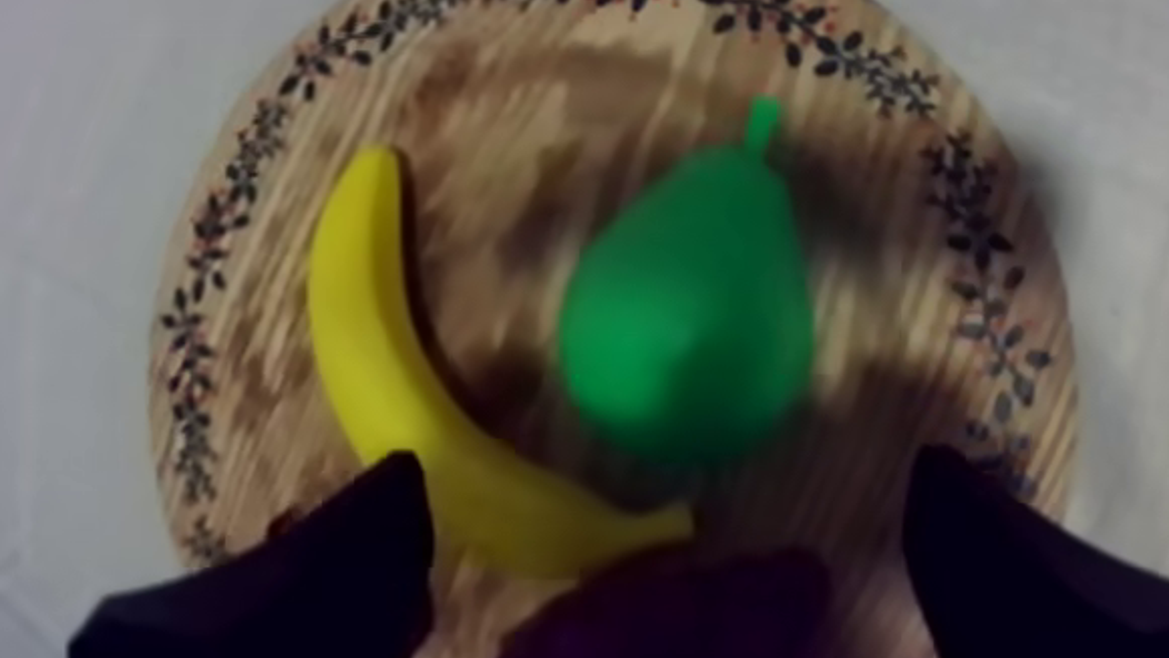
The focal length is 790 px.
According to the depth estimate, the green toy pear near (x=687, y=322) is 172 mm from the camera.
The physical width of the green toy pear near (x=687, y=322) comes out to 60 mm.
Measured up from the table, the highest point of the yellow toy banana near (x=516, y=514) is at 35 mm.
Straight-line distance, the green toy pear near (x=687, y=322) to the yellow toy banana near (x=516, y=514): 71 mm.
